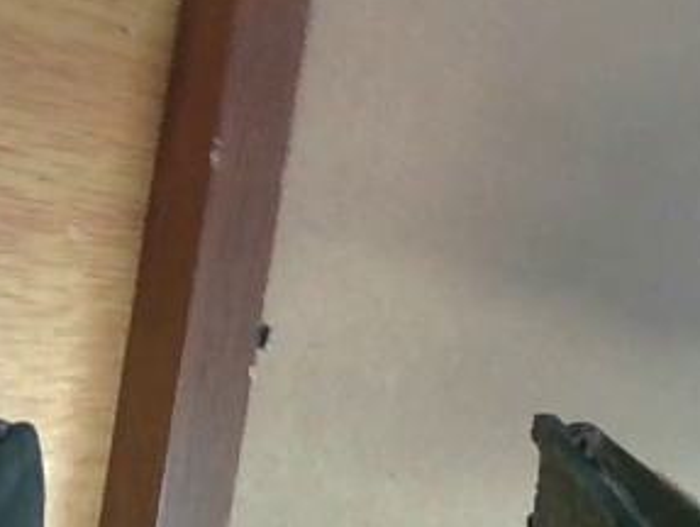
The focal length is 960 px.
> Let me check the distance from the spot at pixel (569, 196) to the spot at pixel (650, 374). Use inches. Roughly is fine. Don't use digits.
three inches
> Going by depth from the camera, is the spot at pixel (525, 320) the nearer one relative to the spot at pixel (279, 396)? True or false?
false
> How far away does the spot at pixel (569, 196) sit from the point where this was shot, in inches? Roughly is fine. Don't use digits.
nine inches
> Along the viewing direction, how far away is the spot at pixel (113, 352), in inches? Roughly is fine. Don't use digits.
six inches
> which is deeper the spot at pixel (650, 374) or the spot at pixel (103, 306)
the spot at pixel (650, 374)
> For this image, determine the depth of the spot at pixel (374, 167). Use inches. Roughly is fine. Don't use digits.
seven inches
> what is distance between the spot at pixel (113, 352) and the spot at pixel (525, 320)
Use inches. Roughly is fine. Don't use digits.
four inches
